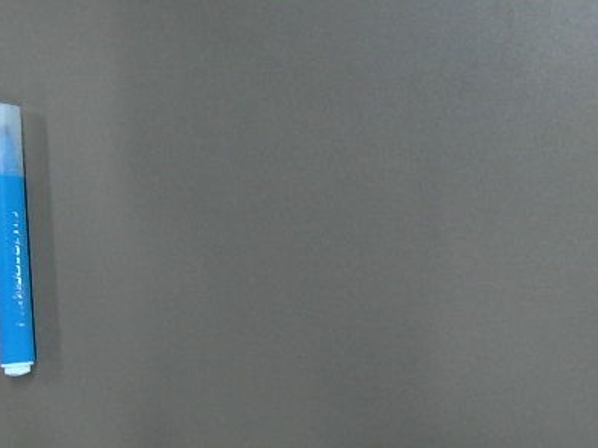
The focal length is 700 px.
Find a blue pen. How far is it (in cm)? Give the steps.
Location: (8, 186)
Edge pixels: (4, 105), (18, 375)
Size in the image = sqrt((18 - 4)^2 + (375 - 105)^2) = 270 px
Physical size ≈ 13.3 cm
Distance from the camera = focal length * physical size / size in the image = 700 * 13.3 / 270 = 34.5 cm
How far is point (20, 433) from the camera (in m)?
0.353
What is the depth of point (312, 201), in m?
0.338
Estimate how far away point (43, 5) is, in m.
0.356
